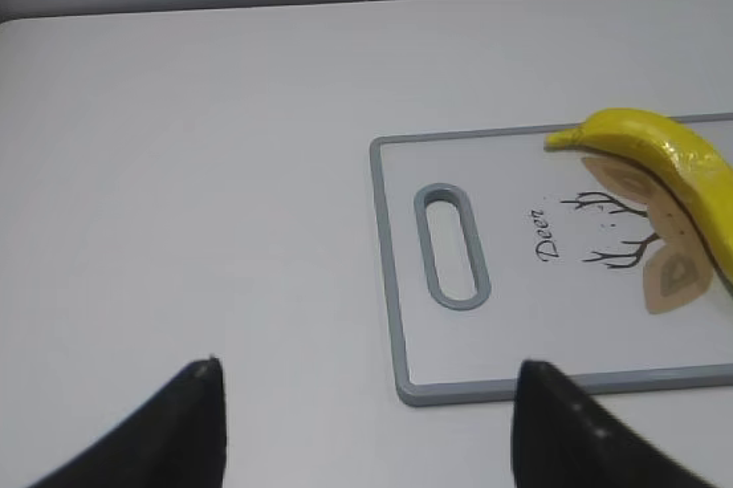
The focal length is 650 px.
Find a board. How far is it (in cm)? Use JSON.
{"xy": [593, 285], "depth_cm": 41.2}
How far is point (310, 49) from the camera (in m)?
0.614
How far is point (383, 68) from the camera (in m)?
0.588
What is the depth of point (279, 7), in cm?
67.0
